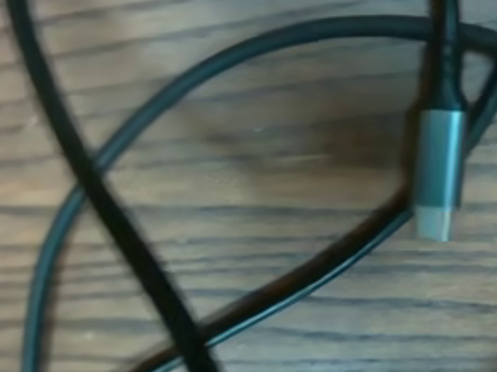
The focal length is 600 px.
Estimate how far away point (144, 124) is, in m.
0.142
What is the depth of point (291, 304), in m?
0.152
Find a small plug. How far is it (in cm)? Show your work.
Location: (439, 175)
Edge pixels: (433, 240), (443, 111)
Size in the image = sqrt((443 - 433)^2 + (240 - 111)^2) = 129 px
Actual size: about 3.0 cm
Depth = focal length * actual size / size in the image = 600 * 3.0 / 129 = 14.0 cm
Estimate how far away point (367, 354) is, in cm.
15.3
